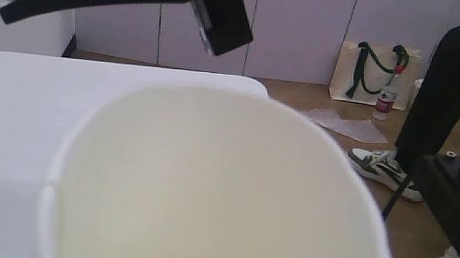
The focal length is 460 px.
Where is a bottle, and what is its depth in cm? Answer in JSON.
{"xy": [389, 93], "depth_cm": 199.9}
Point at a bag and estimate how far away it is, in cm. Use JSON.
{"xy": [364, 69], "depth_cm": 200.2}
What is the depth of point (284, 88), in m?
2.110
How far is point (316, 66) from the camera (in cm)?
207.5
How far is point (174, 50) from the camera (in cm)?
204.5
